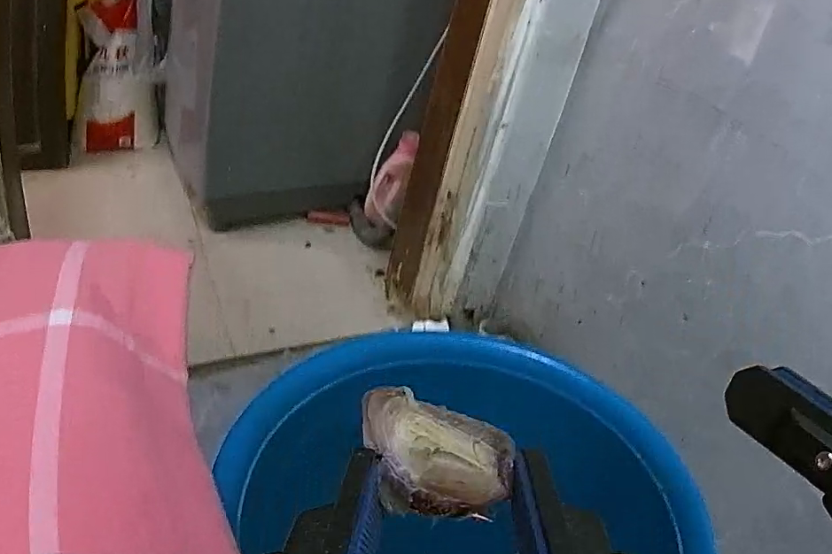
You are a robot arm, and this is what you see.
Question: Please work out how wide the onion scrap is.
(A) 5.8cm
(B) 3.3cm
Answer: (B)

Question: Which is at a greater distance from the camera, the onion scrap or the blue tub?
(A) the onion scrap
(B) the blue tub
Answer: (B)

